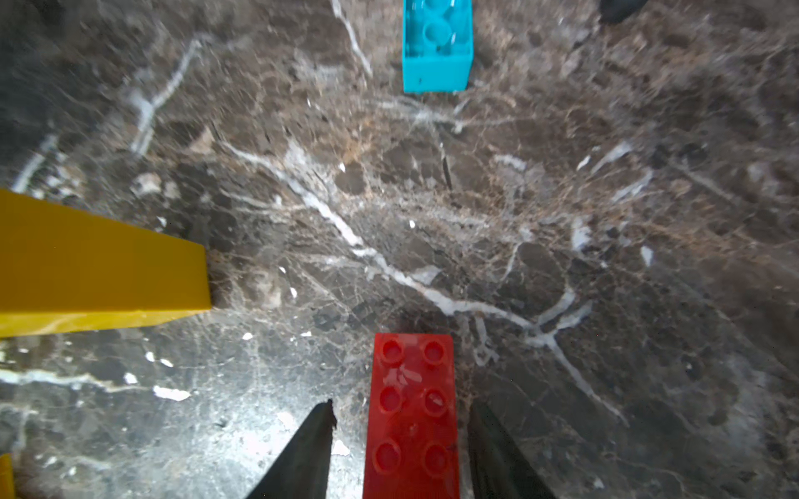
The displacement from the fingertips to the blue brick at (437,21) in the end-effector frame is 2 cm to the right, 12 cm up and 10 cm forward.
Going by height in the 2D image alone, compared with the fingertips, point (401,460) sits lower.
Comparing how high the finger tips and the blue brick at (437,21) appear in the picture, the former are lower.
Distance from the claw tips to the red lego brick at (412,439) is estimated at 1 cm.
